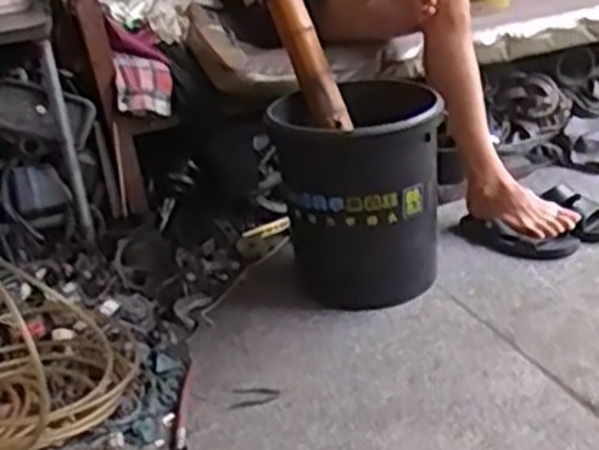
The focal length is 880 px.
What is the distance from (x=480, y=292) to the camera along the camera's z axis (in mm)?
1617

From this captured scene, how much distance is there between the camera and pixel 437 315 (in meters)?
1.583

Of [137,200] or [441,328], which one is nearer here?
[441,328]

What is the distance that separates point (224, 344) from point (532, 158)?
102.5cm

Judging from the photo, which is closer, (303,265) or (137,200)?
(303,265)

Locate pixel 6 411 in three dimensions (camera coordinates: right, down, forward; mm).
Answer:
(-428, 273, 1349)

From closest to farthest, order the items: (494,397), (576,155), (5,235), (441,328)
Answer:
(494,397), (441,328), (5,235), (576,155)

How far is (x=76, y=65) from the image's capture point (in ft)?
5.929

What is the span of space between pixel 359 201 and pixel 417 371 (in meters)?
0.313

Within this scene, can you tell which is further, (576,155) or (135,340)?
(576,155)

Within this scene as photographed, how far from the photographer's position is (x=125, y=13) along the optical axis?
2.159 m

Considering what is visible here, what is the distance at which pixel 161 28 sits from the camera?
200.0 centimetres

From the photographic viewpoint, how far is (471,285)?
164.1cm

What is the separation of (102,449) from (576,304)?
82.8 centimetres

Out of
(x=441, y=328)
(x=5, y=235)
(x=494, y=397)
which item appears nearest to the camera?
(x=494, y=397)

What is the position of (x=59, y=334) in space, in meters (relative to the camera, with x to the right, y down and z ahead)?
(-0.406, 0.184, 1.549)

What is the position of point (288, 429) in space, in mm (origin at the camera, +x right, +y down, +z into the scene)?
(-15, 298, 1317)

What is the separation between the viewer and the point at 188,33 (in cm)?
200.2

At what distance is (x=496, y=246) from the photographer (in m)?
1.787

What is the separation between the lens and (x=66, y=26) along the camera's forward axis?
181.1 cm

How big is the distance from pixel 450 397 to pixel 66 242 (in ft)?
2.657

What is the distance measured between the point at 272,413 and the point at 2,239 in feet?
2.245

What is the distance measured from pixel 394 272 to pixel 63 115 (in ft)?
2.243
